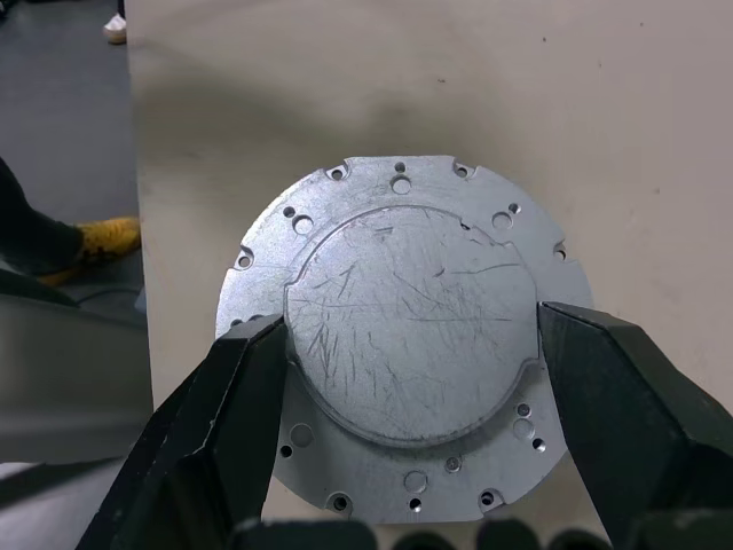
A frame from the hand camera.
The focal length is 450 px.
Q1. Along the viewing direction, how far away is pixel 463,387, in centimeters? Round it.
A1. 9 centimeters

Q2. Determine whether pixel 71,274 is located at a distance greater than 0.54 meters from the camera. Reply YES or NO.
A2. YES

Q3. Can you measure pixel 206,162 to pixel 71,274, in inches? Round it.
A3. 33 inches

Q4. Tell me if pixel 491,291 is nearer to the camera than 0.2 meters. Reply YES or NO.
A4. YES

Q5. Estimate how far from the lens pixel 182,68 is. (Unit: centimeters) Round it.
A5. 20 centimeters

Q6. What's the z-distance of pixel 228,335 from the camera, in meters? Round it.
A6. 0.08 meters

